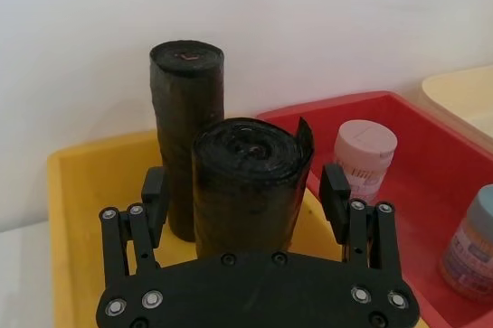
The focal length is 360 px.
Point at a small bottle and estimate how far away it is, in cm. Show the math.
Pixel: (366, 145)
Edge pixels: (334, 148), (387, 168)
Span in the image = sqrt((387 - 334)**2 + (168 - 148)**2) = 57 px
True span ~ 4.8 cm
Distance = focal length * true span / span in the image = 360 * 4.8 / 57 = 30.3 cm
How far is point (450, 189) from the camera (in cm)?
36.2
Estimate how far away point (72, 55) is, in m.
0.26
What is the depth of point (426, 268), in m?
0.31
